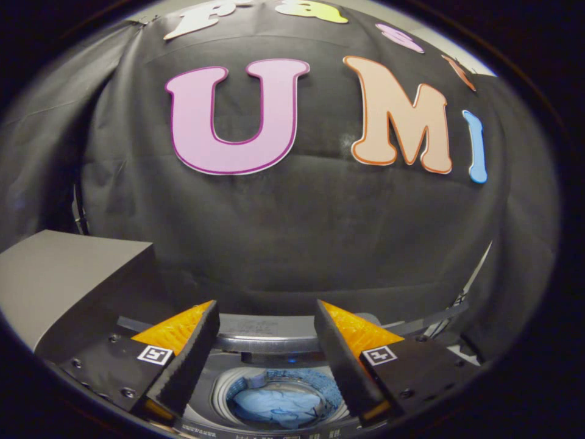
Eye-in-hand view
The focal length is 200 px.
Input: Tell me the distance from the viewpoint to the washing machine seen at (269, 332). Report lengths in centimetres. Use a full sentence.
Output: Looking through the camera, the washing machine seen at (269, 332) is about 31.0 centimetres away.
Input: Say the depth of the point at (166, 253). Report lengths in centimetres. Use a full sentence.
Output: The point at (166, 253) is at a depth of 45.4 centimetres.
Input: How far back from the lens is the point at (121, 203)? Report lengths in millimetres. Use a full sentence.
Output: The distance between the lens and the point at (121, 203) is 381 millimetres.
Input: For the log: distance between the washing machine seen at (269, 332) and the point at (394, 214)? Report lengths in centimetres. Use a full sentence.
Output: The point at (394, 214) lies at a distance from the washing machine seen at (269, 332) of about 39.4 centimetres.
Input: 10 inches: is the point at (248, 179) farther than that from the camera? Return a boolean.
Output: true
